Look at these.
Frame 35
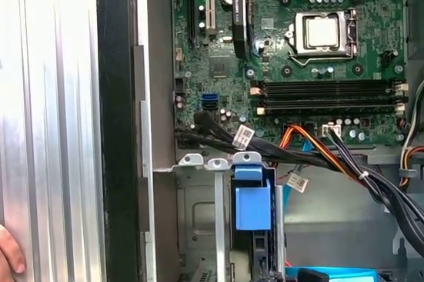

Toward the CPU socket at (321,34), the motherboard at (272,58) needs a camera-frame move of 5.1 centimeters to the right, 2.3 centimeters up and 0.5 centimeters back.
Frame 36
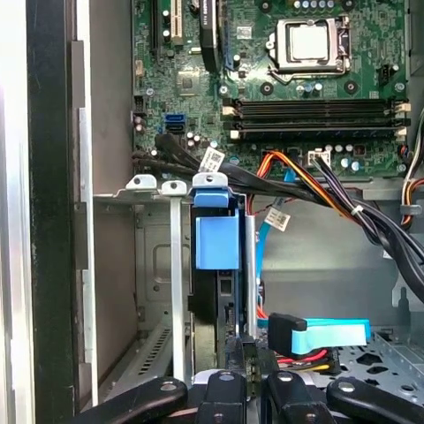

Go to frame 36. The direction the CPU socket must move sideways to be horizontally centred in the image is left.
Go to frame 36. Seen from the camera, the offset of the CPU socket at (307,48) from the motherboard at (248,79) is 5.2 centimeters to the right, 2.6 centimeters up and 0.4 centimeters back.
